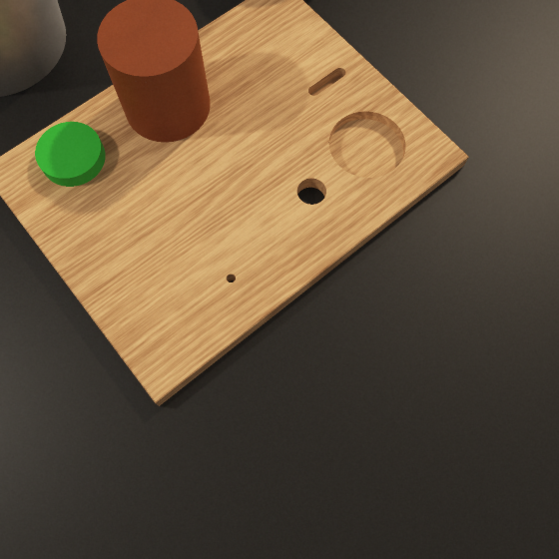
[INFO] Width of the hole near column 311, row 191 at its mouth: 0.5 in
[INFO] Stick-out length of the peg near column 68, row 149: 0.3 in
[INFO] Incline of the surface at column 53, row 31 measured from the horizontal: 85°
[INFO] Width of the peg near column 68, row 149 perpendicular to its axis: 1.2 in
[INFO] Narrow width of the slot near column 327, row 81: 0.2 in
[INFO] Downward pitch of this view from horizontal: 70°
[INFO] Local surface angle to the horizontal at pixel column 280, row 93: 0°
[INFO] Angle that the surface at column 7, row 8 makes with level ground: 85°
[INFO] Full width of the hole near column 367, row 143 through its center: 1.5 in
